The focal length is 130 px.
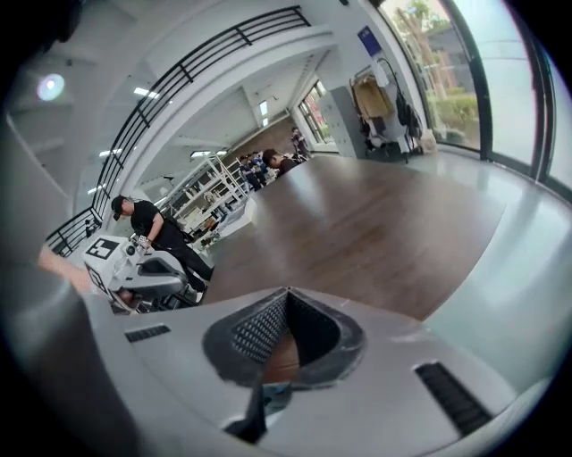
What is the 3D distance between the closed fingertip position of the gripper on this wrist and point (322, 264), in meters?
0.18

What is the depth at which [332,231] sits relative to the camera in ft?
1.06

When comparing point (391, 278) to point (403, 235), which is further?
point (403, 235)

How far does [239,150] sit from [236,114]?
1574 mm

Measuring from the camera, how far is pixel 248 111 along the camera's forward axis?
11.381 ft

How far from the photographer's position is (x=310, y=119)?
14.362 feet

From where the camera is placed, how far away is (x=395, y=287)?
0.525 ft

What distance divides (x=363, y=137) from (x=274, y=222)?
347.3 cm

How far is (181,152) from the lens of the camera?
10.720 feet

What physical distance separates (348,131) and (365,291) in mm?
3499

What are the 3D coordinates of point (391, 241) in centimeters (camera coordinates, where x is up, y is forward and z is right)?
(-3.3, 21.7, 19.8)

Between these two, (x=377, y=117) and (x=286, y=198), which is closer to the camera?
(x=286, y=198)

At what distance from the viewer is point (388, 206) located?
0.919ft

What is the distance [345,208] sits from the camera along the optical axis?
36.4cm

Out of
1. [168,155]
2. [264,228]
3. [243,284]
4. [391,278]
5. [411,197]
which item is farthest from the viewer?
[168,155]

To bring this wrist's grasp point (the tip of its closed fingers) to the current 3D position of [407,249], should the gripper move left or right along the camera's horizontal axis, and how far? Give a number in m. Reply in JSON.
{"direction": "right", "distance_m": 0.217}

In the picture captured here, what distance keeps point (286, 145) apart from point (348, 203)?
5.35 metres

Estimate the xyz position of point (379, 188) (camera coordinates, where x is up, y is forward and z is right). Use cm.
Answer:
(10.3, 34.3, 26.9)

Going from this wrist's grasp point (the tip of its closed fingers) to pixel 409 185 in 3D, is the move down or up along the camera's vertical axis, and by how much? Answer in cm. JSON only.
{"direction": "up", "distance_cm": 15.8}

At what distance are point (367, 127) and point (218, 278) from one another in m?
3.16

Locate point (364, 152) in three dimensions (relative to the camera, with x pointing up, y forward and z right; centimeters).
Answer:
(175.7, 280.9, 187.9)

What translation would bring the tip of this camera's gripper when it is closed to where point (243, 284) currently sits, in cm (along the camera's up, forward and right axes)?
(-11.4, 23.9, -11.4)

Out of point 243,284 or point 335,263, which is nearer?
point 335,263

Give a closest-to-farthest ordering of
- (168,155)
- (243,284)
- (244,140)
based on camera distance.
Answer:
1. (243,284)
2. (168,155)
3. (244,140)

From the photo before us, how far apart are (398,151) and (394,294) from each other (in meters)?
3.03

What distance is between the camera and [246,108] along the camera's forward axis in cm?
320.7

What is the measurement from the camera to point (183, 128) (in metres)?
1.89
